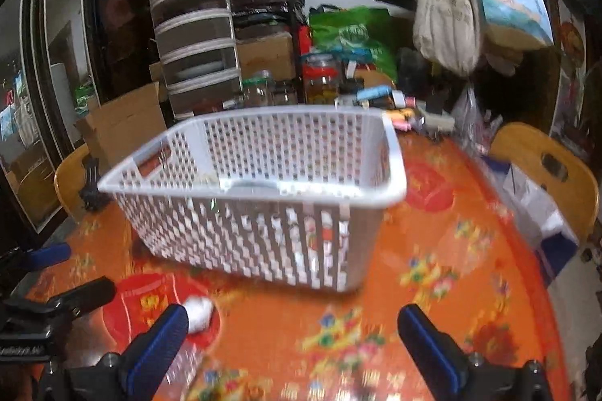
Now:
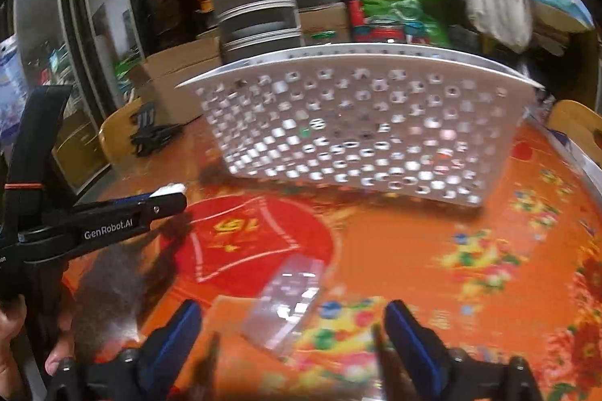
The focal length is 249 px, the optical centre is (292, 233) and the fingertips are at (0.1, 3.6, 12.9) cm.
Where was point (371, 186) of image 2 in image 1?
[253, 274]
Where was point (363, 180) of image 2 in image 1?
[245, 270]
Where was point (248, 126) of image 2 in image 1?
[157, 219]
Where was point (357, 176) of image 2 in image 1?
[240, 267]
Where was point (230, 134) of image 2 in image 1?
[145, 224]
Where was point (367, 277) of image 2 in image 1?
[238, 354]
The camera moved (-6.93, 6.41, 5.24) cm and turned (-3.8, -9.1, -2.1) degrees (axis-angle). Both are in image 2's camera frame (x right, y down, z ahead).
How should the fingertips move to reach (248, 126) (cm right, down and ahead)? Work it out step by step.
Match in image 1: (157, 219)
Lens distortion: too large to triangulate
Depth by eye ≈ 19.5 cm
Right of the camera ≈ -3.8 cm
Down from the camera ≈ -9.1 cm
Offset = (right, down, depth) - fingertips = (-3.8, -9.1, 19.5) - (0.1, 3.6, 12.9) = (-3.9, -12.7, 6.6) cm
If I closed now, would that point be between the fingertips? no
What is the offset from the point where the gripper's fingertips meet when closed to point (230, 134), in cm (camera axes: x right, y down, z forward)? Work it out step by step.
Match in image 1: (145, 224)
Lens distortion: too large to triangulate
Depth by eye ≈ 21.1 cm
Right of the camera ≈ -5.7 cm
Down from the camera ≈ -9.1 cm
Offset = (right, down, depth) - fingertips = (-5.7, -9.1, 21.1) - (0.1, 3.6, 12.9) = (-5.8, -12.7, 8.2) cm
If I closed now, would that point be between the fingertips? no
